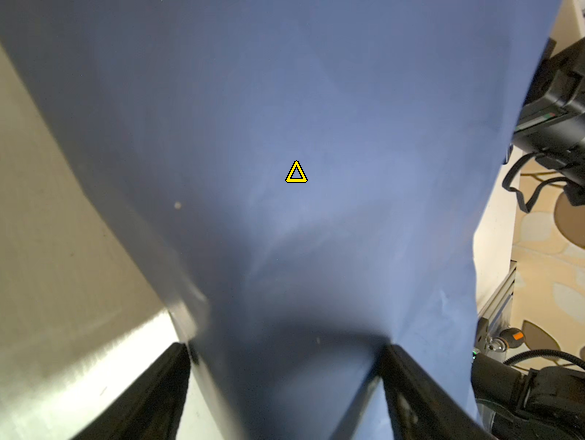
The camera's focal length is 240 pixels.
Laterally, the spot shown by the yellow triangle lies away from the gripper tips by 3 mm right.
